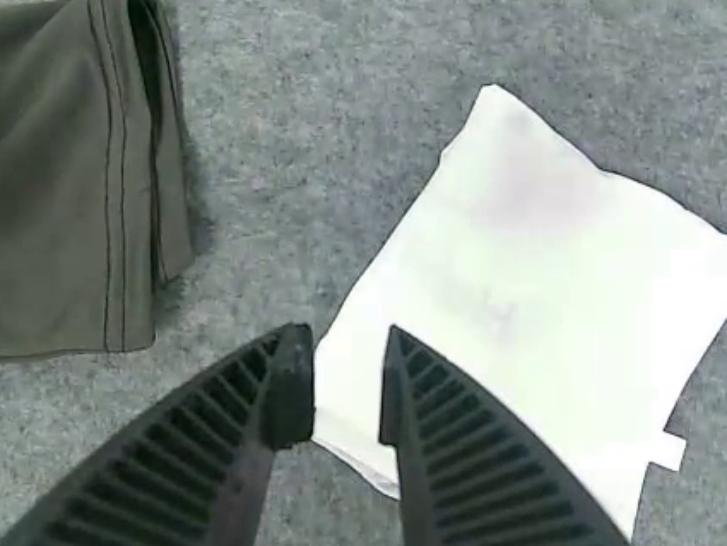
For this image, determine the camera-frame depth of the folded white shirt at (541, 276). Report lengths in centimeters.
Close to 33.8 centimeters.
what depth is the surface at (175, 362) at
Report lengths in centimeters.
Depth: 32.4 centimeters.
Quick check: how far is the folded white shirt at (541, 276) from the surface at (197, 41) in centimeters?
Best guess: 18.6 centimeters.
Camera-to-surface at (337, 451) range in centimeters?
31.8 centimeters from the camera.
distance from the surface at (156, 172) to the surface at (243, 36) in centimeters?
It comes to 7.7 centimeters.
